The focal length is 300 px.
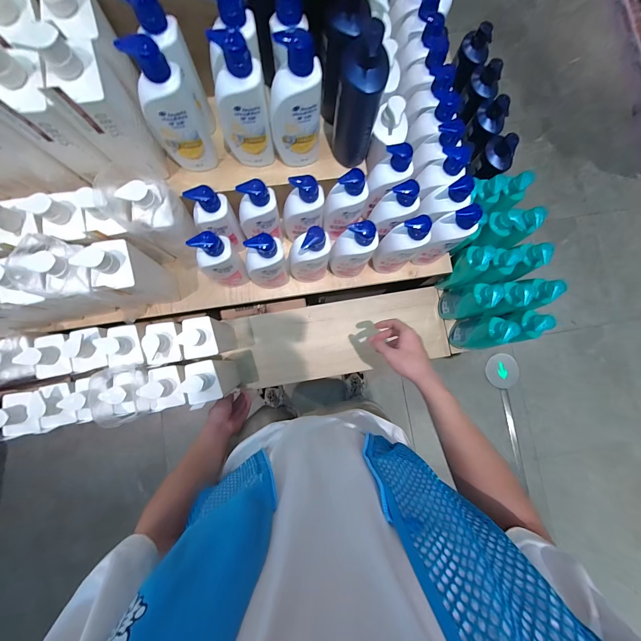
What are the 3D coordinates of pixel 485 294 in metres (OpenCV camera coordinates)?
(0.355, -0.056, 0.655)

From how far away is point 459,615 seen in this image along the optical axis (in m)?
0.193

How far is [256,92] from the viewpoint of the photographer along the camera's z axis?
0.435m

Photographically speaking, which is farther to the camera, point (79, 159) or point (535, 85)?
point (535, 85)

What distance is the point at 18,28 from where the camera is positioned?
387mm

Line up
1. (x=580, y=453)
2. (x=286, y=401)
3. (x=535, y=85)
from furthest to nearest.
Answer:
(x=535, y=85) → (x=580, y=453) → (x=286, y=401)

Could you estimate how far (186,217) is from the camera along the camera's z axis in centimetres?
58.7

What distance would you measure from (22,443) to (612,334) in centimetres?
295.9

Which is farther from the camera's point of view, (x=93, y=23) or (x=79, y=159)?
(x=79, y=159)

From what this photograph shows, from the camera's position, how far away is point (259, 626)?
188 mm

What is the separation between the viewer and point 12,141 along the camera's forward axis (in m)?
0.437

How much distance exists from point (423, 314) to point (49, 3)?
0.881 meters

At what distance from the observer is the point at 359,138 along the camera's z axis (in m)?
0.534

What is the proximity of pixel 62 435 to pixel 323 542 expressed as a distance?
1.753 m

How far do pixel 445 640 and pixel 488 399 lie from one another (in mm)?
1597

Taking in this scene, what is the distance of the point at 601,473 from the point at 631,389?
0.473 meters

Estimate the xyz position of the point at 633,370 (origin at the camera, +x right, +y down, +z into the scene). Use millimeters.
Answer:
(1637, 261, 1596)

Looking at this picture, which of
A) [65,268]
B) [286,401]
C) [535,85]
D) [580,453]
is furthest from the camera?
[535,85]

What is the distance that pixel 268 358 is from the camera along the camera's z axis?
0.833 m

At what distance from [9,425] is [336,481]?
0.660m

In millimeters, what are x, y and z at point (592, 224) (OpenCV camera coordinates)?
(1446, -512, 1619)

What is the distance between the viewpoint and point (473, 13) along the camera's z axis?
194.9cm

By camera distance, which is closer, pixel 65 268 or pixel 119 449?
pixel 65 268
